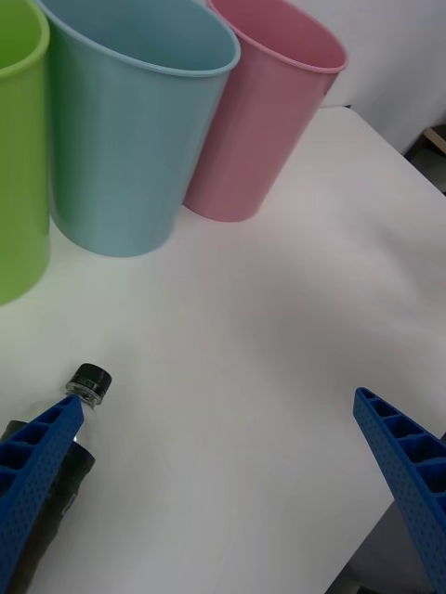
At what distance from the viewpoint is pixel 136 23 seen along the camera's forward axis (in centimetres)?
35.7

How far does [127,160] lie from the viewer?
31.3cm

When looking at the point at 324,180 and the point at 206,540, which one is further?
the point at 324,180

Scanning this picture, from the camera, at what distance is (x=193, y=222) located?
0.502 m

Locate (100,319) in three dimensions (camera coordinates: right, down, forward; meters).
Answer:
(-0.126, 0.022, 0.378)

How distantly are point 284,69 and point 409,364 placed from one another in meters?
0.385

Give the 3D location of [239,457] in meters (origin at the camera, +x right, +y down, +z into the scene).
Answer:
(0.017, 0.151, 0.347)

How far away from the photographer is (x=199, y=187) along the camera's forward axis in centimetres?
47.9

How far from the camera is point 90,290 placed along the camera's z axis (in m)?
0.393

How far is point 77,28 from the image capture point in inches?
13.11

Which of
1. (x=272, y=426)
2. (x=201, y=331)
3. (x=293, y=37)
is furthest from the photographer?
(x=293, y=37)

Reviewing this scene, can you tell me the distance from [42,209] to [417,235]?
0.628m

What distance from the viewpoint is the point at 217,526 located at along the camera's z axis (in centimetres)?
31.0

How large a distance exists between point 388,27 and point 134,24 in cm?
63.3

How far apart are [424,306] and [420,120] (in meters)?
0.976

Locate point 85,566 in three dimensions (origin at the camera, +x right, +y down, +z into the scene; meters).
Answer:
(-0.101, 0.198, 0.267)

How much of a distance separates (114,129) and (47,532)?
0.956 feet

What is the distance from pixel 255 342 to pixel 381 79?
81.7 centimetres

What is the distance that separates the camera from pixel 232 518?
1.040ft

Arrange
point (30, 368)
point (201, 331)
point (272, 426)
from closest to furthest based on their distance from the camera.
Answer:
point (30, 368) < point (272, 426) < point (201, 331)

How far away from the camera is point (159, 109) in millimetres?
278

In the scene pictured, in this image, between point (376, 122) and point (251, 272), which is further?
point (376, 122)
